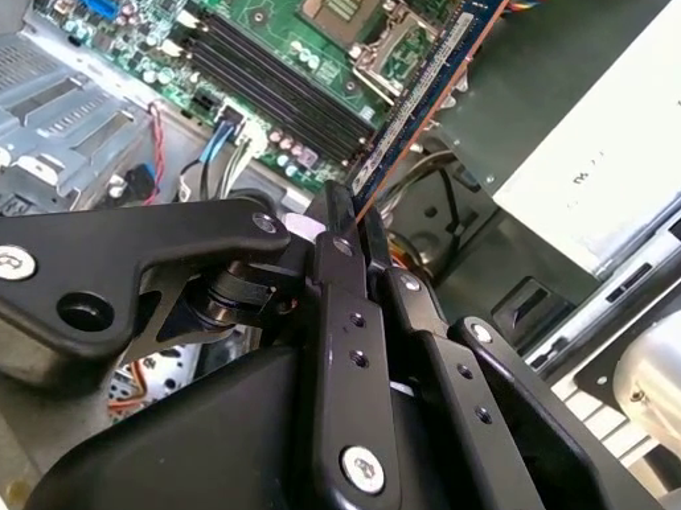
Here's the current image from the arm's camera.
Question: I'd like to know the distance between the spot at pixel (660, 54) and the spot at pixel (270, 190). [cm] Roughly is fine.
Answer: 26 cm

Question: Ranking the spot at pixel (566, 435) and the spot at pixel (270, 190) by distance from the camera, which comes out farther?
Answer: the spot at pixel (270, 190)

Question: Quick one: the spot at pixel (278, 505) or the spot at pixel (569, 486), which is farther out from the camera?
Answer: the spot at pixel (569, 486)

Question: What is the depth value of the spot at pixel (93, 378) in cm? Roughly is fine.
Answer: 7 cm

